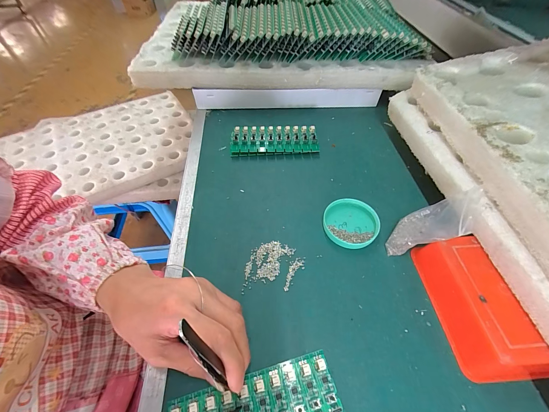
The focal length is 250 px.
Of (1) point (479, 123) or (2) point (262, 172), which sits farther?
(2) point (262, 172)

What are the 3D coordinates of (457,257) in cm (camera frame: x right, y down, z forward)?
(18.3, 5.2, 24.6)

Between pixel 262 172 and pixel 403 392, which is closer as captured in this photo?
pixel 403 392

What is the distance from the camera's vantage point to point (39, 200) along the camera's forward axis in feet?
0.883

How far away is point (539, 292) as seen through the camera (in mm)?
198

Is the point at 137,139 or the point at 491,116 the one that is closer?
the point at 491,116

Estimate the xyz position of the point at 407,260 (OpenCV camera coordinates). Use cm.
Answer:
(15.4, 6.4, 28.7)

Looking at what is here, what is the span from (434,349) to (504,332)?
0.058 meters

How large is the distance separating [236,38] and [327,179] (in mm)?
276

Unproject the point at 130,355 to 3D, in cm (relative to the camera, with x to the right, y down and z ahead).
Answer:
(-18.7, 19.5, 32.1)

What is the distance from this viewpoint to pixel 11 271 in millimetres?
255

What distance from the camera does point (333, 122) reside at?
0.452 metres

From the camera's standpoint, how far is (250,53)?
0.425m

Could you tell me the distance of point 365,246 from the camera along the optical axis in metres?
0.297

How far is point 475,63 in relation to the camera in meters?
0.343

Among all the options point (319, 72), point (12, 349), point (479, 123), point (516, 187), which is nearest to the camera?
point (12, 349)

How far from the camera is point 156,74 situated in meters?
0.421

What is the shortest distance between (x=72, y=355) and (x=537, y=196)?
18.27 inches

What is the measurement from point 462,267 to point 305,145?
255mm

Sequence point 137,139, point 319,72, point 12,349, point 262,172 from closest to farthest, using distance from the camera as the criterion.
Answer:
point 12,349
point 262,172
point 319,72
point 137,139

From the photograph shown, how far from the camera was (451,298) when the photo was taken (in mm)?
237

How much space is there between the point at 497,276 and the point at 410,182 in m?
0.162

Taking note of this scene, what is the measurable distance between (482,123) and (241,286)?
0.314 metres
